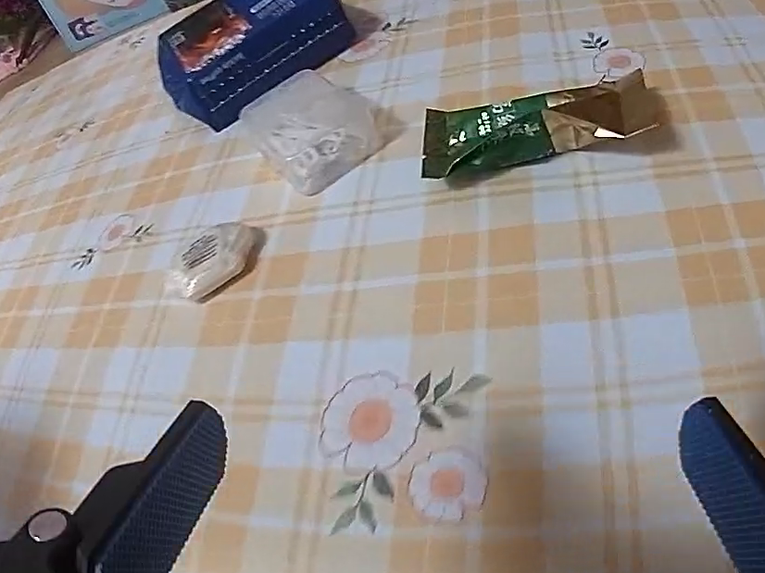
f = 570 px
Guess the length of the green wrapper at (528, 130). roughly 4.3 in
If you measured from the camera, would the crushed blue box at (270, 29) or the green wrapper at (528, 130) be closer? the green wrapper
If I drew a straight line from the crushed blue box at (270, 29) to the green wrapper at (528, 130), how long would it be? roughly 8.0 in
